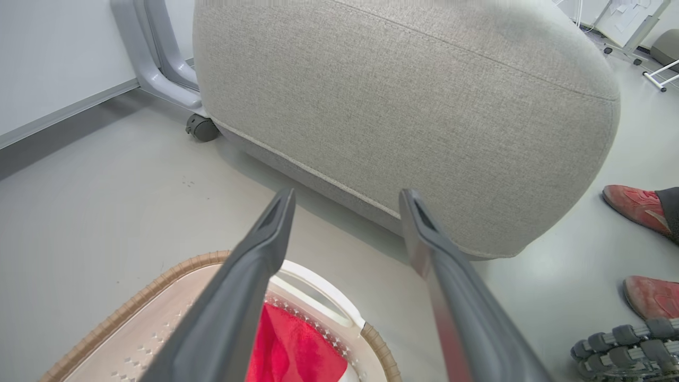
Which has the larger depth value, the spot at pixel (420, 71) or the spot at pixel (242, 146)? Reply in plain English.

The spot at pixel (242, 146) is farther.

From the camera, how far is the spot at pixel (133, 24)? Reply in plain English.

Approximately 47.3 centimeters.

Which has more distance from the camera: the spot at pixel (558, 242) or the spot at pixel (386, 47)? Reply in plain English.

The more distant is the spot at pixel (558, 242).

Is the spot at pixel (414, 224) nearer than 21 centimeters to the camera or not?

yes

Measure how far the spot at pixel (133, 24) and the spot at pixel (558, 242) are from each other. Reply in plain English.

It's about 95.1 centimeters.

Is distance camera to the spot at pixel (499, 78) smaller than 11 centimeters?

no

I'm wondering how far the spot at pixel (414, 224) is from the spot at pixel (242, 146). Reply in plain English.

approx 41.4 centimeters

